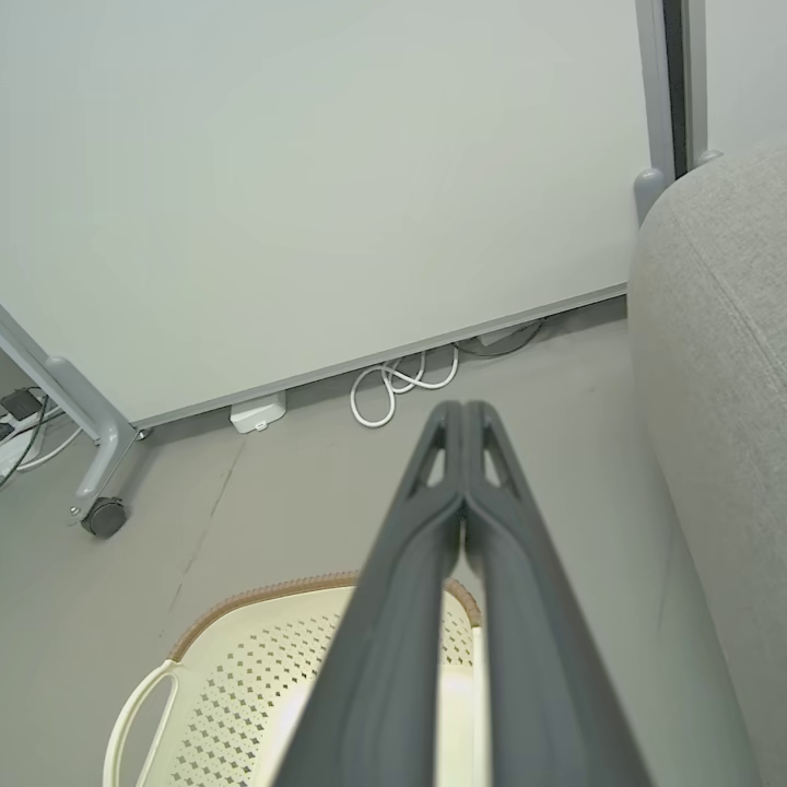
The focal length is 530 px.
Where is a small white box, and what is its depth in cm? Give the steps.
Location: (260, 411)
Endpoints: (231, 421), (285, 406)
Size in pixels = √((285 − 231)² + (421 − 406)²) = 56 px
Actual size ≈ 9.7 cm
Distance from the camera = focal length × actual size ÷ size in pixels = 530 × 9.7 ÷ 56 = 91.8 cm
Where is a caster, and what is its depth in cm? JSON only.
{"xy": [105, 517], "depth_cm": 84.3}
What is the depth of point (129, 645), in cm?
68.0
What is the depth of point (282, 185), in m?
0.689
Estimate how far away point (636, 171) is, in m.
0.697
